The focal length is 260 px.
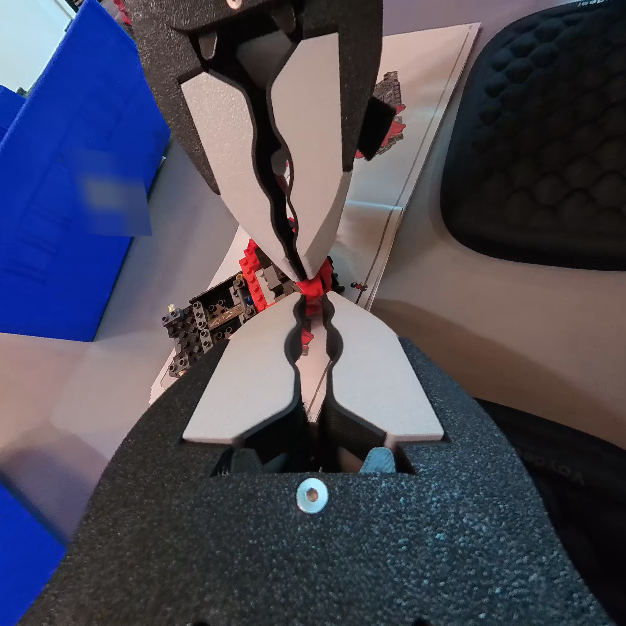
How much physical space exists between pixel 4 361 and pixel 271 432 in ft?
1.23

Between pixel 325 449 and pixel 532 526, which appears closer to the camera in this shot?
pixel 532 526

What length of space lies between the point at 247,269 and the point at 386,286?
3.73 inches

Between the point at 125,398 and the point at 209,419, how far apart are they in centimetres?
18.8

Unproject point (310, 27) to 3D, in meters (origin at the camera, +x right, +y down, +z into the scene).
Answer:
(-0.001, -0.095, 0.087)

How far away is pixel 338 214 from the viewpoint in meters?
0.12

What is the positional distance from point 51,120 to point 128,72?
101mm

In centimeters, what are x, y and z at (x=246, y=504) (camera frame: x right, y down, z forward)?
(-1.2, 3.6, 4.9)

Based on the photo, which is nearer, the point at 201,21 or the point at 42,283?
the point at 201,21

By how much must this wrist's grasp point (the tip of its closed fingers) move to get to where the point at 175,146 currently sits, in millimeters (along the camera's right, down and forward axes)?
(-159, -184, 161)

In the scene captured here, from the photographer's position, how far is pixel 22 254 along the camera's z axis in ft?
0.61

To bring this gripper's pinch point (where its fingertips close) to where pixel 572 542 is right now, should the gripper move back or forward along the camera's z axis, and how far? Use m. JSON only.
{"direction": "back", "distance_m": 0.052}

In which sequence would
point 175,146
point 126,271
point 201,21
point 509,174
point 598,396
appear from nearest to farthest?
point 201,21 → point 598,396 → point 509,174 → point 126,271 → point 175,146

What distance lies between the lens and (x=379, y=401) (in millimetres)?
72

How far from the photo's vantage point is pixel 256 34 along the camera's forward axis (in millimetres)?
100

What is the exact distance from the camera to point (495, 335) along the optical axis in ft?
0.45

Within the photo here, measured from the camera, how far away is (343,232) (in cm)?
18.9

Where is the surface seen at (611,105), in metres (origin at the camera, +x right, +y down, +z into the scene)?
(0.156, -0.109, 0.137)

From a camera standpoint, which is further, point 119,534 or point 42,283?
point 42,283

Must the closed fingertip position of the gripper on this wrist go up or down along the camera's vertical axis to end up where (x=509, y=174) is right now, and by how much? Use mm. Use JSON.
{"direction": "up", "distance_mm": 67}

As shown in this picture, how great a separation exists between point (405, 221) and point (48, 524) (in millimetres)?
332

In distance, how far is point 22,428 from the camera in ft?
0.76

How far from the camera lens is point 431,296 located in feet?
0.51

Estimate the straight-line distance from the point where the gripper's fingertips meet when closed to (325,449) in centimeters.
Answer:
8.5

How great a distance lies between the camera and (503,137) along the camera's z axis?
15.3 cm

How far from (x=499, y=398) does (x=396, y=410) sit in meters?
0.09

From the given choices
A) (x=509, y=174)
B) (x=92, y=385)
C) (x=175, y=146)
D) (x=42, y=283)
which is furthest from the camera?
(x=175, y=146)
